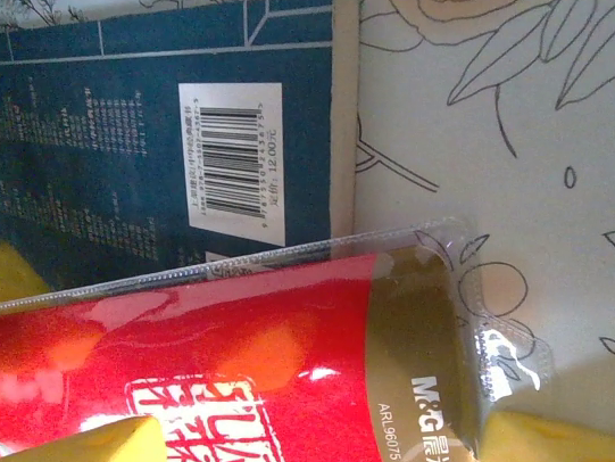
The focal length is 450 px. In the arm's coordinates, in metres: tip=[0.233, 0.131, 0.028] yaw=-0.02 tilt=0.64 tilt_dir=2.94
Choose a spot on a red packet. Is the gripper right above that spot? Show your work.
Red packet: pixel (260, 368)
Going straight down, the gripper lands at: (329, 430)
Offset right in the image ≈ -0.013 m
Offset up in the image ≈ 0.014 m
Image right, in the arm's axes = (cos(yaw), sin(yaw)) = (cos(-0.02), sin(-0.02)) = (1.000, -0.020)
Image up, in the arm's axes = (-sin(yaw), cos(yaw)) = (0.020, 1.000)
Move = offset right × image right + offset up × image up = -0.013 × (1.000, -0.020) + 0.014 × (0.020, 1.000) = (-0.013, 0.014) m
Goal = tip + move = (0.233, 0.131) + (-0.013, 0.014) = (0.220, 0.145) m
Distance to move = √((-0.013)² + 0.014²) = 0.019 m
Lined up (within 0.02 m)? 0.019 < 0.02, so yes
